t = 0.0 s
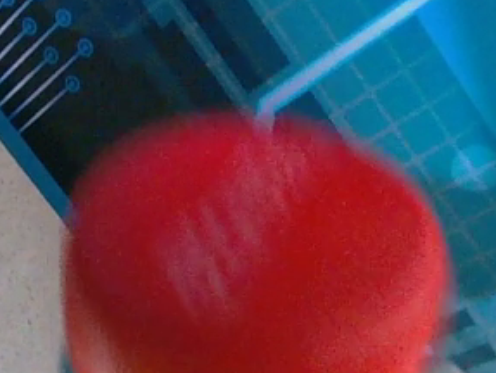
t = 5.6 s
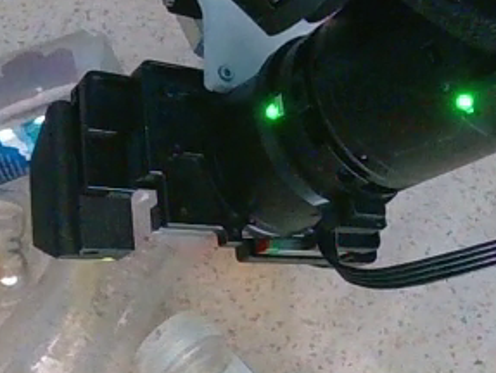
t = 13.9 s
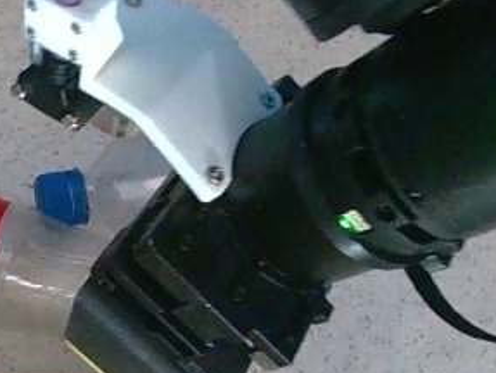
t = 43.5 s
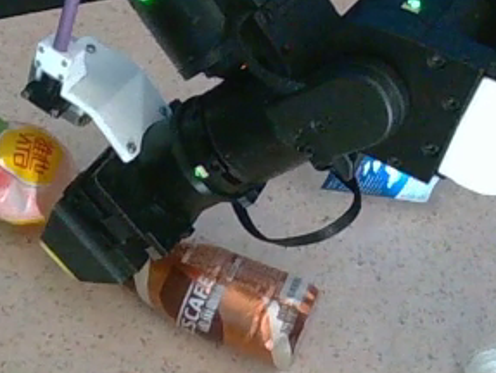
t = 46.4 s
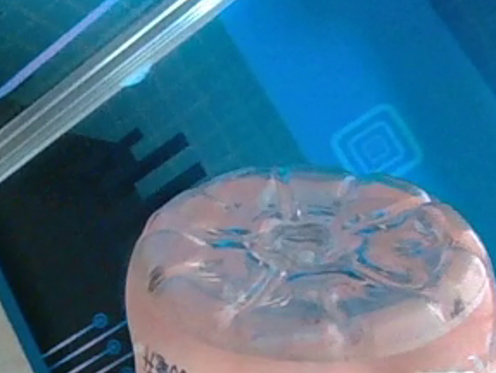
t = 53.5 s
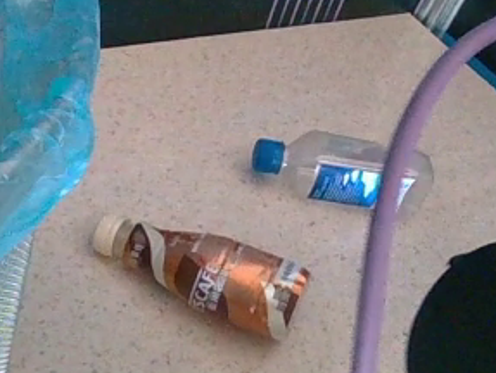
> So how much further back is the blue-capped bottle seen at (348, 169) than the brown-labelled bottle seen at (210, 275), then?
13.1 cm
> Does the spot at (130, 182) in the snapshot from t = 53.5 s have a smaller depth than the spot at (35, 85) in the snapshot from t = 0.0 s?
Yes
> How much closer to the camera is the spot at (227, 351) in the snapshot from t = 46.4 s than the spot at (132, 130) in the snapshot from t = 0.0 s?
61.2 cm
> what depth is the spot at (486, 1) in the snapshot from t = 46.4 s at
70.4 cm
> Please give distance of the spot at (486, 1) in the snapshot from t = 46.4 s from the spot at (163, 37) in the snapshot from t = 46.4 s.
34.5 cm
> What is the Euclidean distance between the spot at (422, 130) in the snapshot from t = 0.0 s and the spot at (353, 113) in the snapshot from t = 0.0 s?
6.2 cm
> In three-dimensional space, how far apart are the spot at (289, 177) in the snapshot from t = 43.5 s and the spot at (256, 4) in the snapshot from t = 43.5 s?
26.7 cm
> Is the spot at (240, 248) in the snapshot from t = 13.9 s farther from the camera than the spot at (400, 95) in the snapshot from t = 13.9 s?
Yes
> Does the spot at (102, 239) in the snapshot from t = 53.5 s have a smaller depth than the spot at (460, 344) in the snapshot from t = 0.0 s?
Yes
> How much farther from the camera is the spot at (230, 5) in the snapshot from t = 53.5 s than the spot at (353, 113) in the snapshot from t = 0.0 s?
15.2 cm
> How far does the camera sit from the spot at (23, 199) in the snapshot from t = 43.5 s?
41.6 cm
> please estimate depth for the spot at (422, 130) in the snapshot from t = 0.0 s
61.8 cm
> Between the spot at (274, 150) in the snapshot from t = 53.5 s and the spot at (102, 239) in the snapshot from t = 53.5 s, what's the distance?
18.7 cm
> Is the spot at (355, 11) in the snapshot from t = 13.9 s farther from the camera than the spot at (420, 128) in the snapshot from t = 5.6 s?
No
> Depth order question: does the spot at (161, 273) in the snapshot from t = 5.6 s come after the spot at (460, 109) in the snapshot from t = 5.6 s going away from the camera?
Yes
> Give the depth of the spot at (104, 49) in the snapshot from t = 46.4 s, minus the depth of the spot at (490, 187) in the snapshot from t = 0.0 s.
18.1 cm
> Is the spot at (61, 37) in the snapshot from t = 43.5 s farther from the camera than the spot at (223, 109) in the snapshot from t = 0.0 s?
No
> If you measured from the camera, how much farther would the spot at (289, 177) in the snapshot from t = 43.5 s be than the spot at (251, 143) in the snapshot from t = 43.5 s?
22.3 cm
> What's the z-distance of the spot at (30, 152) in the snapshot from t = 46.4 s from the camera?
84.8 cm
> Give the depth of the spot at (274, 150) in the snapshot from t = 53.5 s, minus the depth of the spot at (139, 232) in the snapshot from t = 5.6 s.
37.7 cm
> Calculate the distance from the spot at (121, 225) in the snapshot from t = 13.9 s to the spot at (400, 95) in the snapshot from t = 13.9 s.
25.1 cm
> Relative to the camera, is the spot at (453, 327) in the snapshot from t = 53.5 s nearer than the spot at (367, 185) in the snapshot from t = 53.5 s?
Yes
